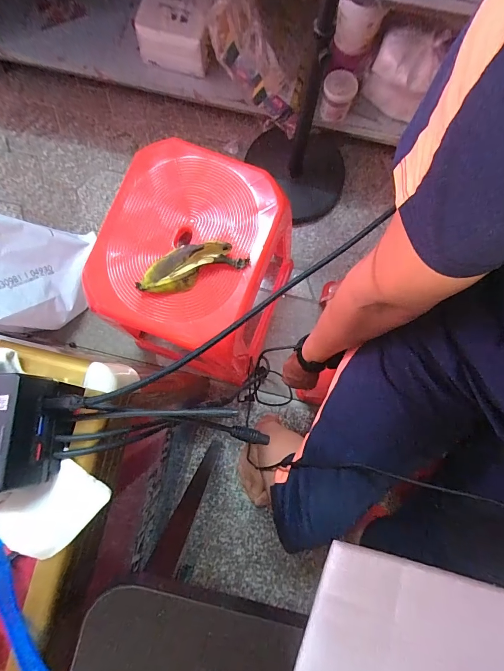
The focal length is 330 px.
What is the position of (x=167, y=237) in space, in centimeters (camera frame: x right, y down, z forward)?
(-13.6, -15.9, 53.9)

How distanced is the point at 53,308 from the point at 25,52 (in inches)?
34.84

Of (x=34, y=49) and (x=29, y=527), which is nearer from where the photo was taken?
(x=29, y=527)

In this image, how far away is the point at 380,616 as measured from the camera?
205 millimetres

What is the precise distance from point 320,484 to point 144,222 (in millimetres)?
481

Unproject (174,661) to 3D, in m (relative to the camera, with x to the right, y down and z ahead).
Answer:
(-0.050, 0.209, 0.213)

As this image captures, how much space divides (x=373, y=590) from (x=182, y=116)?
126.7cm

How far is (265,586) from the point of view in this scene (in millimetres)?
905

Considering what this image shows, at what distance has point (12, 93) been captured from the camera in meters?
1.120

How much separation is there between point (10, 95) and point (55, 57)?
0.733 ft

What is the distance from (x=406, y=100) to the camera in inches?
35.15

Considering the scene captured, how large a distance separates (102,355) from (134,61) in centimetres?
86.9

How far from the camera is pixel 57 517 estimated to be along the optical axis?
234 millimetres

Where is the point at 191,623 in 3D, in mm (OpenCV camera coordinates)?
(-40, 188, 216)

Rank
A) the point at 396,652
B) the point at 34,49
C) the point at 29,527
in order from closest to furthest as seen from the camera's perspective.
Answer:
the point at 396,652, the point at 29,527, the point at 34,49

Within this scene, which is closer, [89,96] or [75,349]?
[75,349]

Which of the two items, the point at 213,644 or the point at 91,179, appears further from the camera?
the point at 91,179

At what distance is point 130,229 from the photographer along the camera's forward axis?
0.540m

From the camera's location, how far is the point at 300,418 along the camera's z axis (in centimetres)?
96.4

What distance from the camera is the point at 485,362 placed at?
34.5 centimetres

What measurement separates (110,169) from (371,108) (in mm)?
809

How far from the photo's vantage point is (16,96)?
3.683 feet

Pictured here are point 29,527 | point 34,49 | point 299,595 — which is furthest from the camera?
point 34,49
